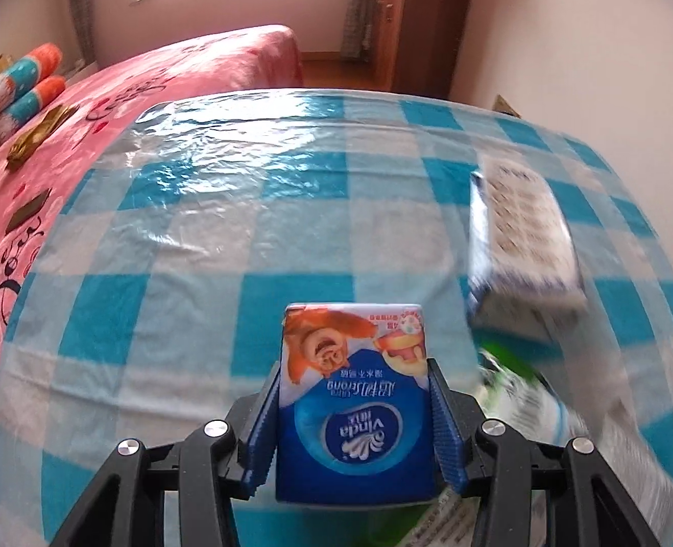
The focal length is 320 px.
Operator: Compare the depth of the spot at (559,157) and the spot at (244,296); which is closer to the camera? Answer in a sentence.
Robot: Measured from the camera, the closer of the spot at (559,157) and the spot at (244,296) is the spot at (244,296).
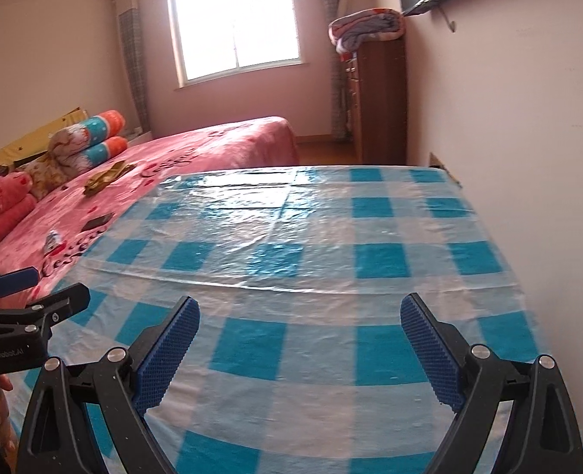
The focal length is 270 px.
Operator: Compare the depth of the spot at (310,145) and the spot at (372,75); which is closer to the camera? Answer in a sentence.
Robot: Measured from the camera, the closer of the spot at (310,145) and the spot at (372,75) is the spot at (372,75).
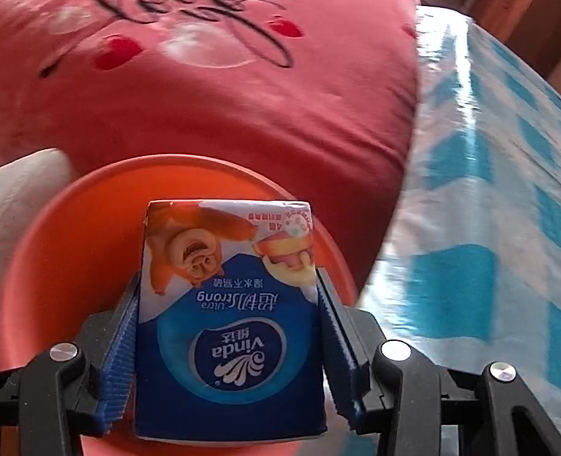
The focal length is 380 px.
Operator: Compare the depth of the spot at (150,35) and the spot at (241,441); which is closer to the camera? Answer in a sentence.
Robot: Measured from the camera, the closer of the spot at (150,35) and the spot at (241,441) is the spot at (241,441).
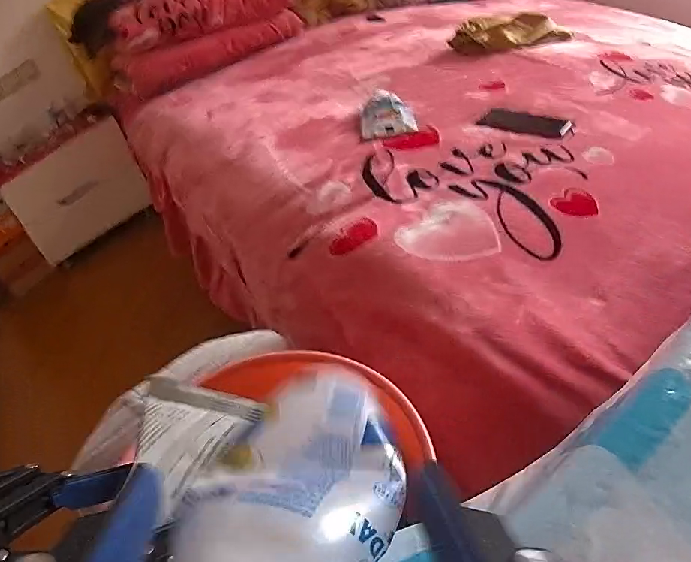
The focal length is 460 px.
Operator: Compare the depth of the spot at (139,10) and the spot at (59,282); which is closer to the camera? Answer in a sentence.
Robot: Measured from the camera, the closer of the spot at (139,10) and the spot at (59,282) is the spot at (139,10).
